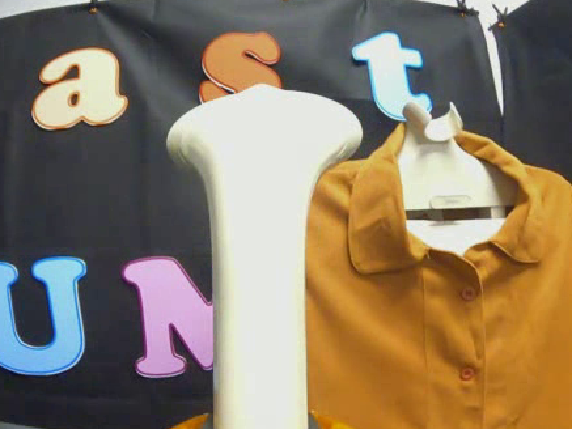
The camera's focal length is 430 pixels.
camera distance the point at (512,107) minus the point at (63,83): 272 millimetres
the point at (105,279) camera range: 862 millimetres
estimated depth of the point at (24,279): 817 millimetres
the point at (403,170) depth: 435 millimetres
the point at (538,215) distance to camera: 412 millimetres
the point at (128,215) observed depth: 888 millimetres
